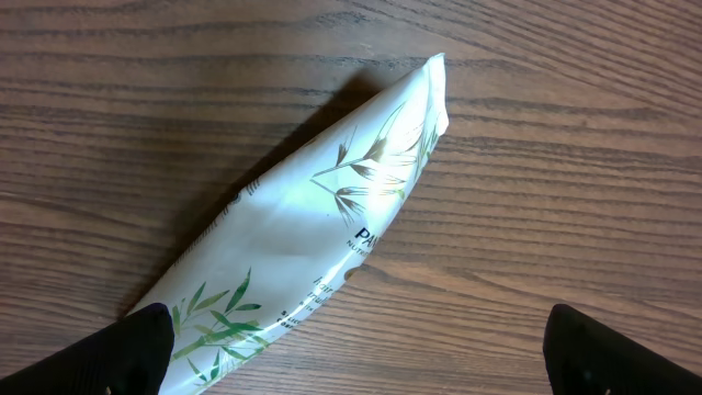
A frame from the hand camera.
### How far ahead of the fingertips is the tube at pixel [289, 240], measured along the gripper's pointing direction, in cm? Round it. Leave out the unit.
5

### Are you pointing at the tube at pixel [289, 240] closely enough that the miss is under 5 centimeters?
Yes

